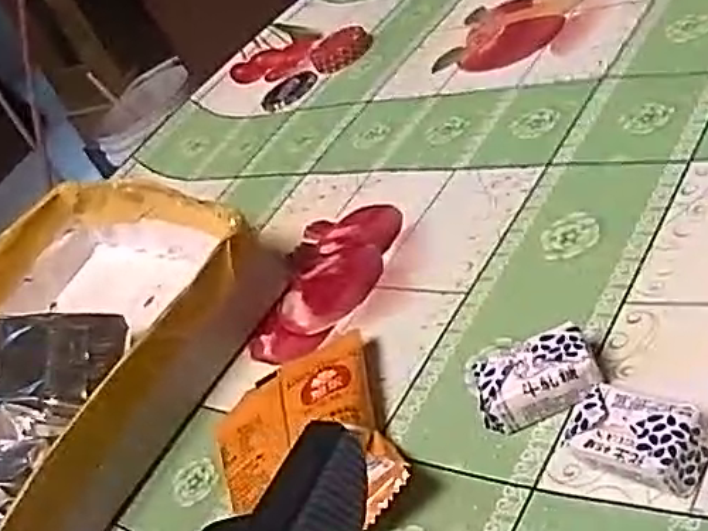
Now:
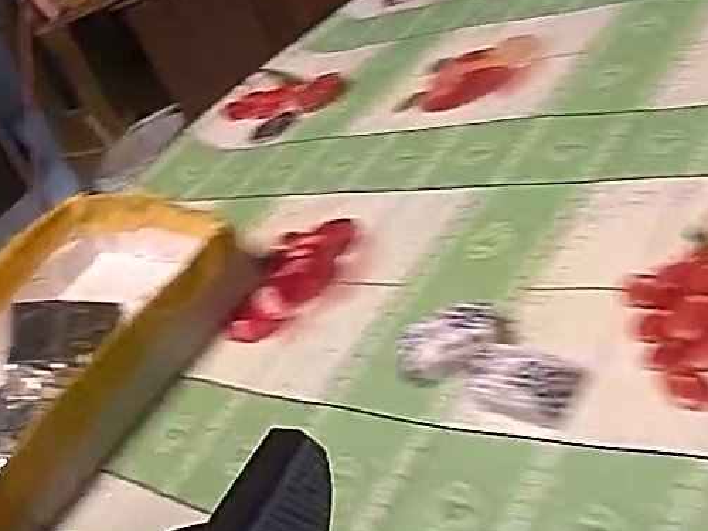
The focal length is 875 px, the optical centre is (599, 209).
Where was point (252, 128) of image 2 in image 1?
[265, 91]
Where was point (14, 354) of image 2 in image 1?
[1, 386]
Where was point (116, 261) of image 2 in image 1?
[117, 258]
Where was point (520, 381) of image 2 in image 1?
[632, 435]
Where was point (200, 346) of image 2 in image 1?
[220, 371]
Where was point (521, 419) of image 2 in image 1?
[639, 483]
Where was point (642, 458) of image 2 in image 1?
out of view
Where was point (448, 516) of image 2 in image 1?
out of view
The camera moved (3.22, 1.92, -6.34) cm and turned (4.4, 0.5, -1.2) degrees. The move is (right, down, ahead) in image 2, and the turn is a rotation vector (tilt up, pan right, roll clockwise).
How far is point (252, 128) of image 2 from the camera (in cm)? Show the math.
Match in image 1: (265, 91)
Lens distortion: too large to triangulate
Depth ≈ 58.4 cm
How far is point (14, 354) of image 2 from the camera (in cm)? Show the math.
Match in image 1: (1, 386)
Lens distortion: too large to triangulate
Depth ≈ 33.2 cm
